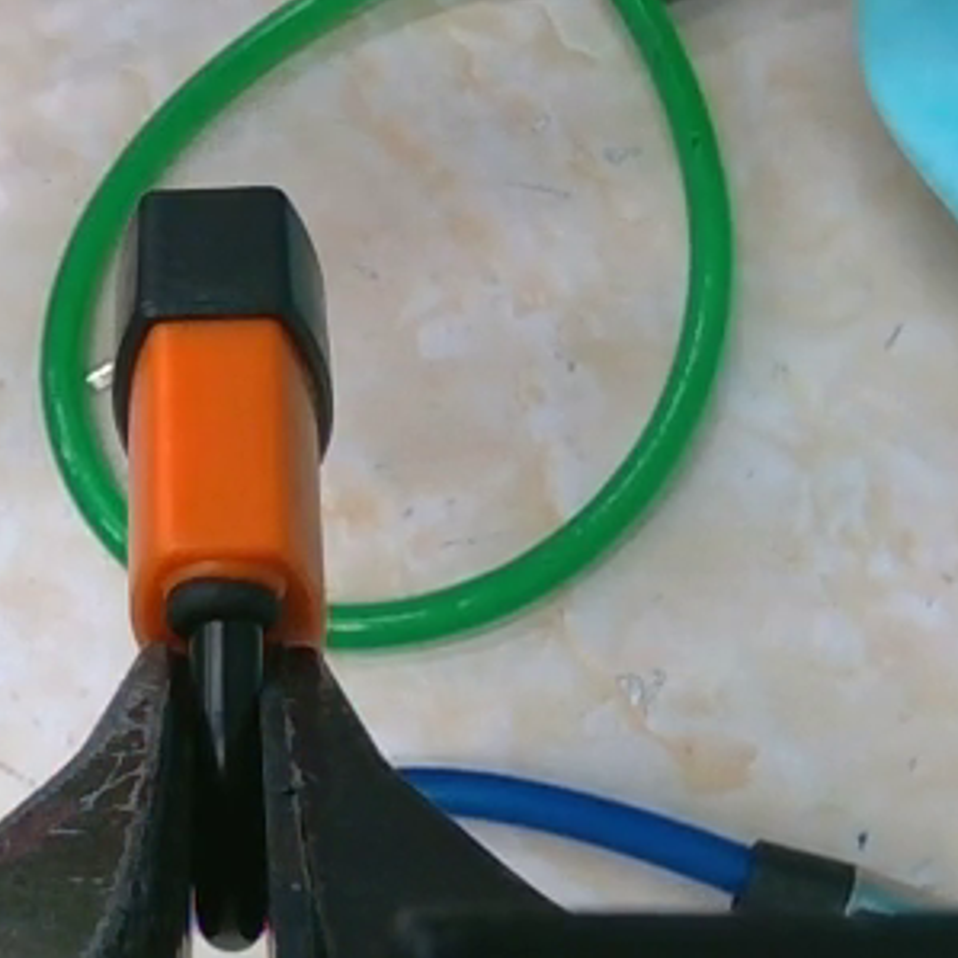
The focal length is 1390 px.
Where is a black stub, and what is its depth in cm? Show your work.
Location: (219, 264)
Edges: (120, 318), (325, 318)
Apparent size = 325 − 120 = 205 px
Real size ≈ 2.0 cm
Depth = focal length × real size / apparent size = 1390 × 2.0 / 205 = 13.6 cm
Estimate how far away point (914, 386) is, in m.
0.365
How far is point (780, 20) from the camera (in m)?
0.406
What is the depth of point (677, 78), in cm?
38.7
